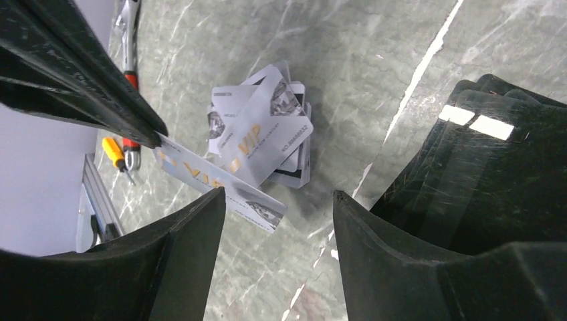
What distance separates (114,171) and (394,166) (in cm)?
47.6

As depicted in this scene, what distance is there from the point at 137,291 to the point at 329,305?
0.147 m

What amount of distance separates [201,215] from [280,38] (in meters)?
0.147

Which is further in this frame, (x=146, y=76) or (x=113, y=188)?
(x=113, y=188)

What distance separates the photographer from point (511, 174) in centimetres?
10.5

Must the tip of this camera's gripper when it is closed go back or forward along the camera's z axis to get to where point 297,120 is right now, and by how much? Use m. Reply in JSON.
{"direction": "forward", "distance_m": 0.026}

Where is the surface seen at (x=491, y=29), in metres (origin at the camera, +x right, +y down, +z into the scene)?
(0.086, -0.055, 0.122)

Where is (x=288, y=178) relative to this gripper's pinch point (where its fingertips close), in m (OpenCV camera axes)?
(0.006, -0.006, 0.042)

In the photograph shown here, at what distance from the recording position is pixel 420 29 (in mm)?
141

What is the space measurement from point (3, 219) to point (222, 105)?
621 mm

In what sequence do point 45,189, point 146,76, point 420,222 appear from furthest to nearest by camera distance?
point 45,189, point 146,76, point 420,222

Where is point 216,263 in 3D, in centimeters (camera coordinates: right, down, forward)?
(-6.8, 9.9, 27.3)

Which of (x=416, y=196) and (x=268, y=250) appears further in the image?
(x=268, y=250)

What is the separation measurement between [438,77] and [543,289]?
4.96 inches

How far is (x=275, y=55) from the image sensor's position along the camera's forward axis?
211mm

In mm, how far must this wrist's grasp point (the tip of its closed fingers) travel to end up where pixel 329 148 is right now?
51

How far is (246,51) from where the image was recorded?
0.233m

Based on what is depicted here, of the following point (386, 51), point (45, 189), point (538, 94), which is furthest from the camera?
point (45, 189)

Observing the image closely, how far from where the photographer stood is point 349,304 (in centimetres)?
10.9

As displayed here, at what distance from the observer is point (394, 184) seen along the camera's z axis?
0.143 metres

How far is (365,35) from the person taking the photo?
0.531 feet

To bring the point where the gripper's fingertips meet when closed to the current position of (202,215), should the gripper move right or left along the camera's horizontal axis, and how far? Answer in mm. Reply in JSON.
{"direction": "left", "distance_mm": 27}

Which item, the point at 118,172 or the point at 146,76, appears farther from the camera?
the point at 118,172

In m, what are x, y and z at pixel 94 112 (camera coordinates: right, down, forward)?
(-0.095, -0.023, 0.140)

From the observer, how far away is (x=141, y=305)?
67 millimetres

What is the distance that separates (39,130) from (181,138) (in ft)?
1.288

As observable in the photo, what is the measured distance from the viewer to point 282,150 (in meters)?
0.184
